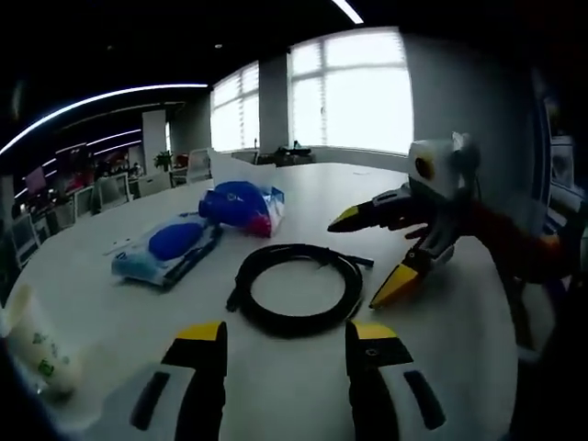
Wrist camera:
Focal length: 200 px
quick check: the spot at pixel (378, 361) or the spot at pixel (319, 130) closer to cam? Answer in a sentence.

Out of the spot at pixel (378, 361) and the spot at pixel (319, 130), closest to the camera is the spot at pixel (378, 361).

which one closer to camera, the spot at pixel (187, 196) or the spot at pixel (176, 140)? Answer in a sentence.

Comparing how far the spot at pixel (187, 196) and the spot at pixel (176, 140) are from the camera, the nearer is the spot at pixel (187, 196).

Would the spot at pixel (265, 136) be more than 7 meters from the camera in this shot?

no

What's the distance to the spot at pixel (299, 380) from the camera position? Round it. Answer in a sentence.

Seen from the camera, the spot at pixel (299, 380) lies at a depth of 0.1 meters.

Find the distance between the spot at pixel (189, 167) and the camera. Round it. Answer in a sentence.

The distance from the camera to the spot at pixel (189, 167) comes out to 2.3 meters.

